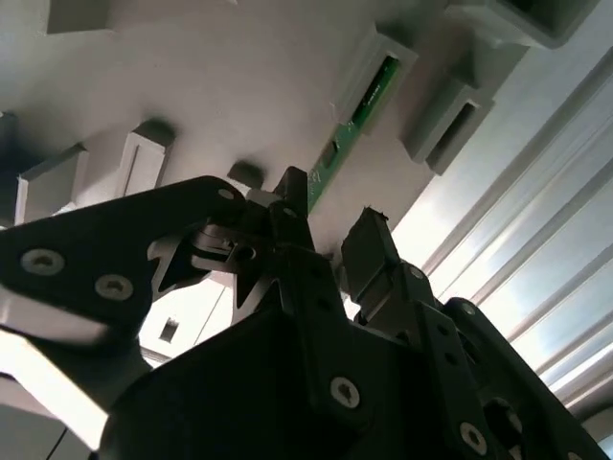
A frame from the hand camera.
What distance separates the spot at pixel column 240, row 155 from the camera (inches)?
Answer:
7.2 in
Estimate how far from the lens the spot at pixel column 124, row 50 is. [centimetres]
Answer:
16.2 cm
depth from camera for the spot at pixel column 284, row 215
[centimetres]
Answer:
11.7 cm
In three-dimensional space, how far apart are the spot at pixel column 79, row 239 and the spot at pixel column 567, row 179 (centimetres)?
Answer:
21.1 cm
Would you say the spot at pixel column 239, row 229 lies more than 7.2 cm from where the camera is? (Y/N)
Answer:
Y
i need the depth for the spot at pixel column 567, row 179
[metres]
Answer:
0.188 m
